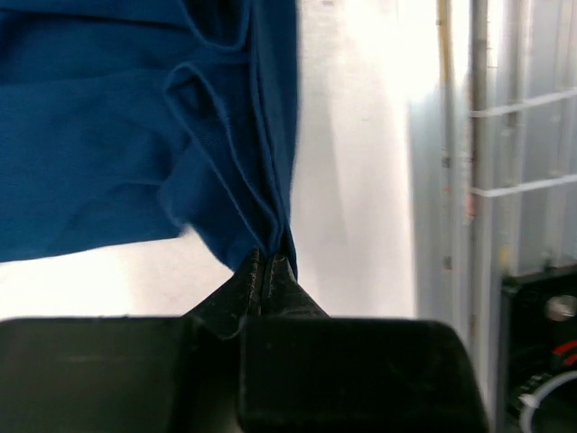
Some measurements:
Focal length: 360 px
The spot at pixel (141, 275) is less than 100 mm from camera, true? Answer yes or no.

no

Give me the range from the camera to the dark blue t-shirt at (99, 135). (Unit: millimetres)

about 163 mm

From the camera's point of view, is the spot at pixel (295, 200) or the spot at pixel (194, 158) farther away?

the spot at pixel (295, 200)

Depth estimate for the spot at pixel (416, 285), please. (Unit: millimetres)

about 231 mm

